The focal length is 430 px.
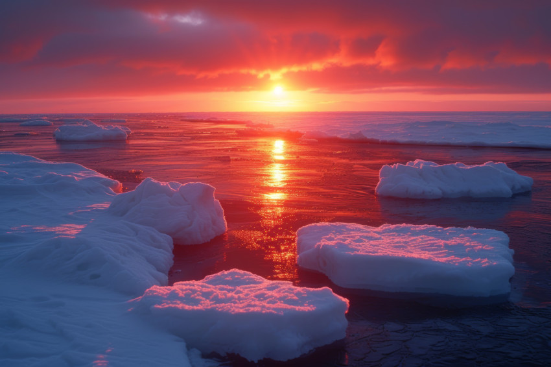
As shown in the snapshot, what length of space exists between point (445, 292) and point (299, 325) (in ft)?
8.56

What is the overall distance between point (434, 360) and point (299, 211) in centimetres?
628

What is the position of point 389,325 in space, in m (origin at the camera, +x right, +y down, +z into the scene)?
(1.41, 1.75, 5.28)

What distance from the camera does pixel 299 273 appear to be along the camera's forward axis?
6770mm

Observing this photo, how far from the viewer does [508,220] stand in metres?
9.66

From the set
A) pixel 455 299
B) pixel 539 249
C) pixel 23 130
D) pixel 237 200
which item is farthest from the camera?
pixel 23 130

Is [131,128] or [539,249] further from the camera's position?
[131,128]

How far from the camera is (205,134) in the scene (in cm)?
3938

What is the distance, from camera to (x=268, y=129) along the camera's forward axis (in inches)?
1651

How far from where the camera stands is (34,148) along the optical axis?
25188 mm

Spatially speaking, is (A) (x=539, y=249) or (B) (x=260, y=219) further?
(B) (x=260, y=219)

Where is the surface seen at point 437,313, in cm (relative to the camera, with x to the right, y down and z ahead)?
(213, 170, 560)

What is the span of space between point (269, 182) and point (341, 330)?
31.9 ft

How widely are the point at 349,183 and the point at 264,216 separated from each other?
5.05 m

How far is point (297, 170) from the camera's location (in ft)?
57.2

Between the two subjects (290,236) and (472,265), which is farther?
(290,236)

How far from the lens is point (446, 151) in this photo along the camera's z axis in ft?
79.9

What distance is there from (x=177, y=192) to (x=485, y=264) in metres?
5.94

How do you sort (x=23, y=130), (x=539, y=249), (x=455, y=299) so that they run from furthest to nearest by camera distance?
(x=23, y=130) → (x=539, y=249) → (x=455, y=299)

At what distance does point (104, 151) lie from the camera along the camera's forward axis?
2445 centimetres

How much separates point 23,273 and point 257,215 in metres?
5.42

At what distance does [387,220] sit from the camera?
969 centimetres

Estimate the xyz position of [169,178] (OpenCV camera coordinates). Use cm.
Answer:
(-364, -17, 1470)
